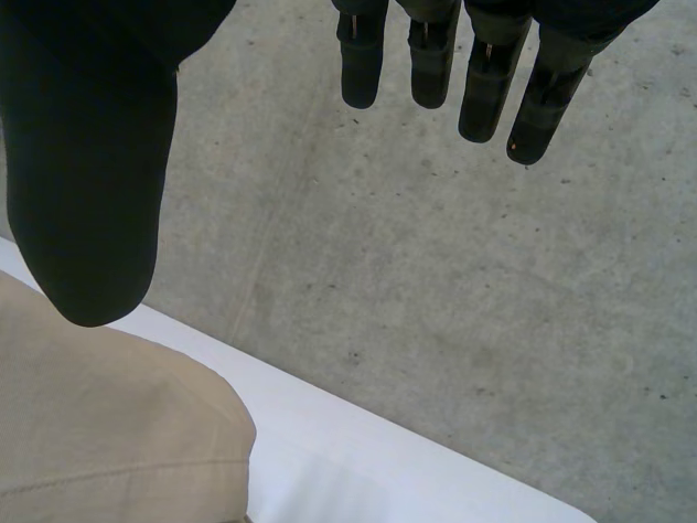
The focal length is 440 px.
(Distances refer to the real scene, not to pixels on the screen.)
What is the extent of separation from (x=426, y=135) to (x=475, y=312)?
0.914ft

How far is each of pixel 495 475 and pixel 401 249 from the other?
371mm

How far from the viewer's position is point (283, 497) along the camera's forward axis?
0.51 meters

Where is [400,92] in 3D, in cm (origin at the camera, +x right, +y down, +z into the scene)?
(7.9, -25.6, 65.5)

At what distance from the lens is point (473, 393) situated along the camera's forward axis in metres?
0.67

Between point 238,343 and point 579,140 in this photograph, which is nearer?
point 579,140

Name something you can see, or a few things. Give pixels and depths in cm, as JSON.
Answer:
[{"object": "white bench", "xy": [371, 461], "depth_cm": 61.1}]

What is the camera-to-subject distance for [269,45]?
689mm

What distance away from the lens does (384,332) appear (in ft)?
2.28

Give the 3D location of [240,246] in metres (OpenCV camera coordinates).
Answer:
(-0.181, -0.025, 0.732)

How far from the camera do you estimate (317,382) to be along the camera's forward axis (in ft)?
2.38

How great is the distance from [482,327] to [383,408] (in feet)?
0.68

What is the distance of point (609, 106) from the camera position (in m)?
0.60

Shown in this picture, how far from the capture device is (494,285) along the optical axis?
653 mm

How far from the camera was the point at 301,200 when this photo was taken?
70.3 cm

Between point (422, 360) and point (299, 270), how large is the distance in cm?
24.4
